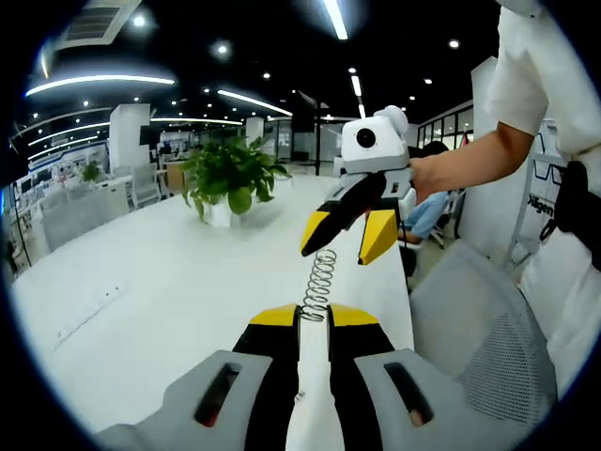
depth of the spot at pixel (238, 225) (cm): 67.9
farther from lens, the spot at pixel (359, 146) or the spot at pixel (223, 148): spot at pixel (223, 148)
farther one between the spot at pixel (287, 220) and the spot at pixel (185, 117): spot at pixel (185, 117)
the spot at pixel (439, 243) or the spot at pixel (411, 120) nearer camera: spot at pixel (439, 243)
